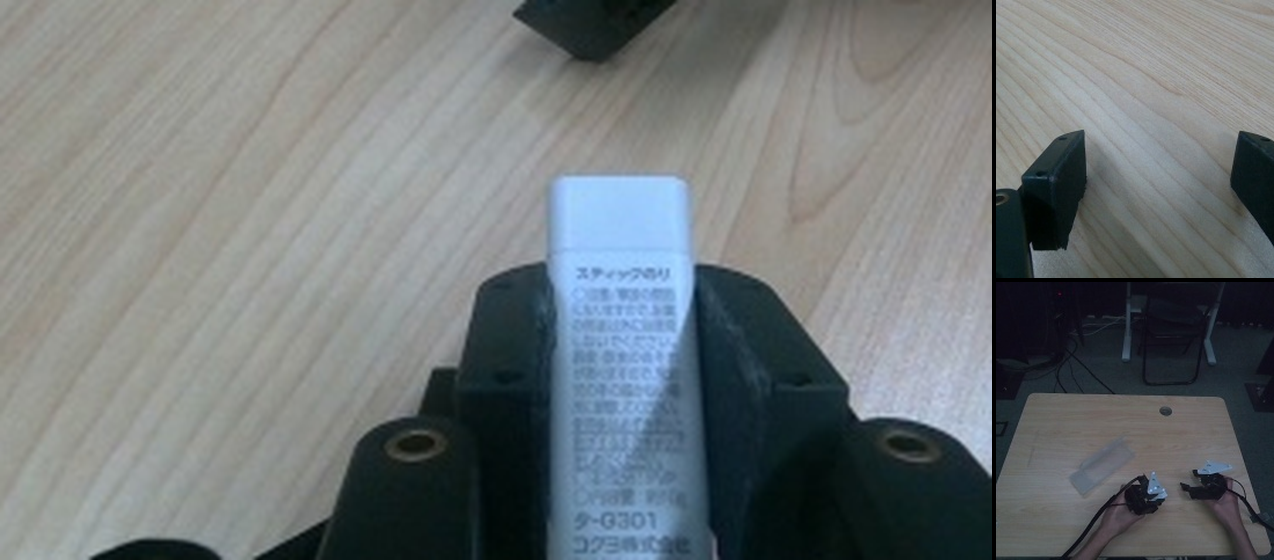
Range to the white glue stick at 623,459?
about 3.4 inches

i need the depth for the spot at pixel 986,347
about 5.6 inches

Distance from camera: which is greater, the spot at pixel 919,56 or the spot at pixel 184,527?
the spot at pixel 919,56

